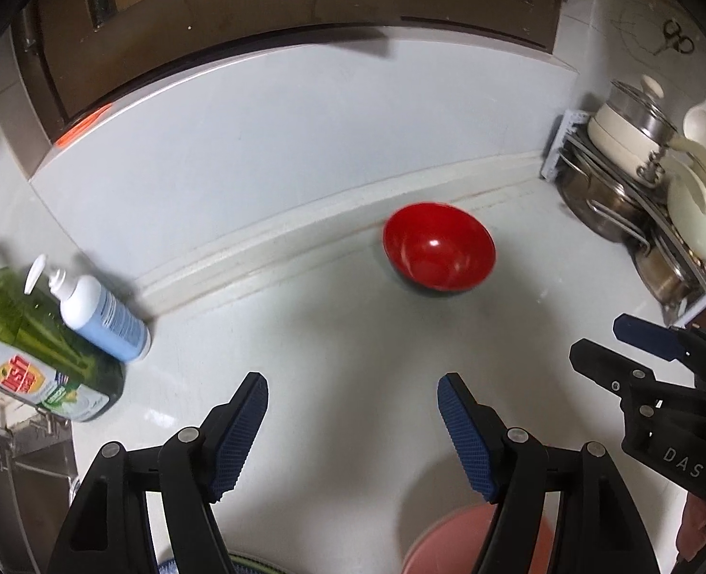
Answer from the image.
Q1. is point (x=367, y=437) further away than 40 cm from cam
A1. No.

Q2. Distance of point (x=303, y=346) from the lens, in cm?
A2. 29.8 cm.

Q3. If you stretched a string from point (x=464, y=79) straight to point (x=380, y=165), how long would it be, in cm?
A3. 15.5 cm.

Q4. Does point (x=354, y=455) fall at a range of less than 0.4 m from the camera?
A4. Yes.

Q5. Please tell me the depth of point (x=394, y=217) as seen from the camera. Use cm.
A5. 30.9 cm.

